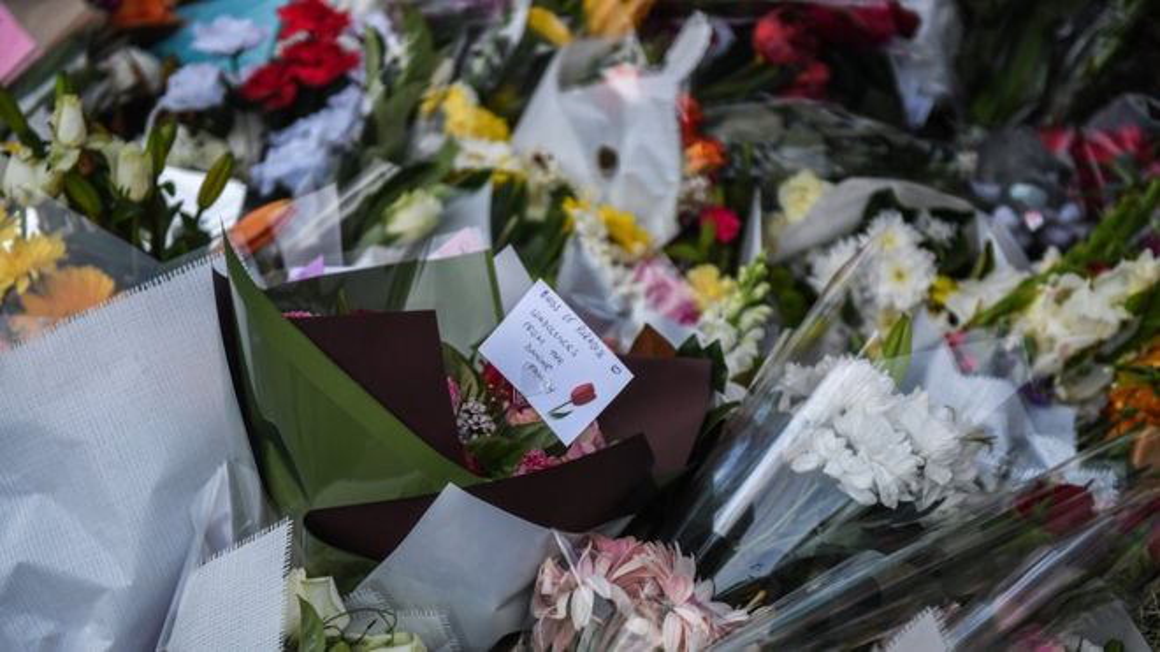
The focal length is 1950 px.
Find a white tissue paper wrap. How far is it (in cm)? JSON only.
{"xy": [617, 127], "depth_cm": 194.0}
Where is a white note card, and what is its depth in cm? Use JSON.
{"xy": [556, 362], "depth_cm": 127.2}
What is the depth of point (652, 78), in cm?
194.9
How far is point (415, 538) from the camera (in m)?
1.17
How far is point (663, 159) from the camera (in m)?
1.92
